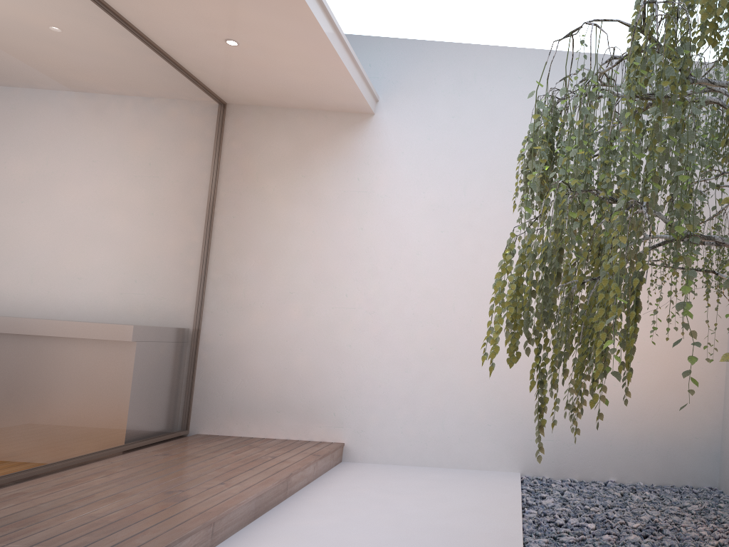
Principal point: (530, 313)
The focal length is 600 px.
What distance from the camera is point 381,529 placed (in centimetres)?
291

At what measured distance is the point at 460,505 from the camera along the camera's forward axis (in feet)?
11.3

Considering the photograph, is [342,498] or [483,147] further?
[483,147]

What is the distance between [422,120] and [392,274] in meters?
1.19

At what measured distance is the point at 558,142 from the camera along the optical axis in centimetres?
234

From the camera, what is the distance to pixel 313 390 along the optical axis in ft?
14.5

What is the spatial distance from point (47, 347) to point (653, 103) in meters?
3.12

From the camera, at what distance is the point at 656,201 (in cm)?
264

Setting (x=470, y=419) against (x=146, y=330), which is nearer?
(x=146, y=330)

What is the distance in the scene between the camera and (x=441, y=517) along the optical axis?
3177 millimetres

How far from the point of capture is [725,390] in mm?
4463

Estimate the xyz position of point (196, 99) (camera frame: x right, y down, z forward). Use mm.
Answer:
(-2339, -1471, 4106)

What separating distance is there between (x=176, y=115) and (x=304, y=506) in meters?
2.68

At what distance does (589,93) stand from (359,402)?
3304 millimetres

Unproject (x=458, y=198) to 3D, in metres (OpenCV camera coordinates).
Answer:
(-0.58, -0.87, 4.51)

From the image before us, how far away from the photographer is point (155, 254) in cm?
380

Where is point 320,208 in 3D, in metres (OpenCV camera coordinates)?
(-1.60, -0.79, 4.48)

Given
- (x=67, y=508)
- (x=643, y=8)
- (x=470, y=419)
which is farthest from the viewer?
(x=470, y=419)

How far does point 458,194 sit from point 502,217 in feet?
1.23

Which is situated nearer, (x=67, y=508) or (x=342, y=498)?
(x=67, y=508)

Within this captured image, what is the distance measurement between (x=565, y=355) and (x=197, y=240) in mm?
3581

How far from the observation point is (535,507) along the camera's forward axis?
11.9 feet

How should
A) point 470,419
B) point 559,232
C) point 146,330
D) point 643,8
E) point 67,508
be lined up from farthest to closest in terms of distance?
point 470,419 → point 146,330 → point 67,508 → point 643,8 → point 559,232
